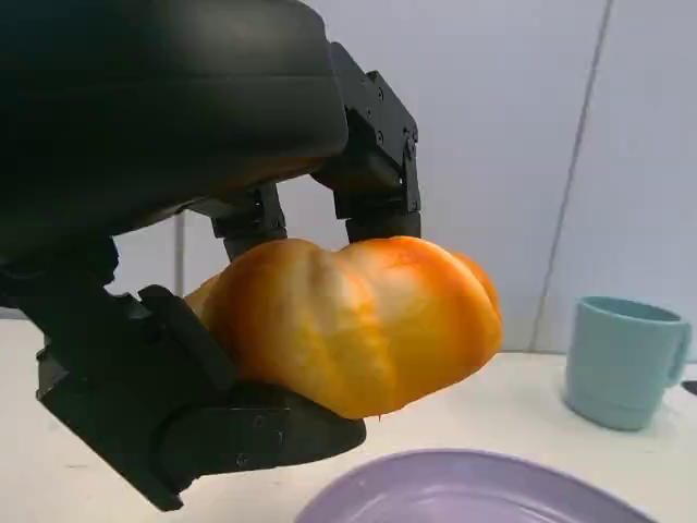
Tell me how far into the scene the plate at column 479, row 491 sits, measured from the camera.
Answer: 23.8 cm.
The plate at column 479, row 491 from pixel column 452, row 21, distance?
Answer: 38.4 cm.
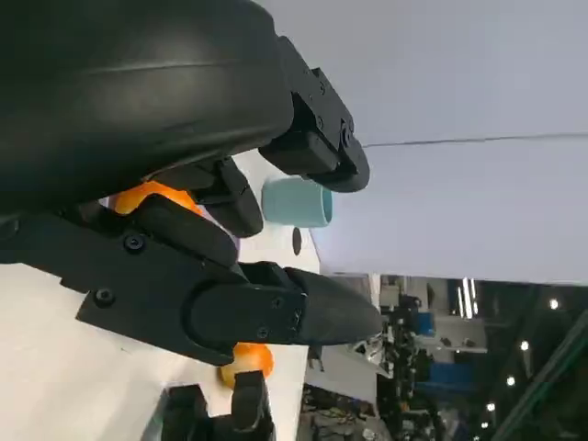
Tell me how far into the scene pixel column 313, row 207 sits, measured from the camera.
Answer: 52.5 cm.
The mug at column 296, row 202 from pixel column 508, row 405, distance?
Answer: 473.0 cm.
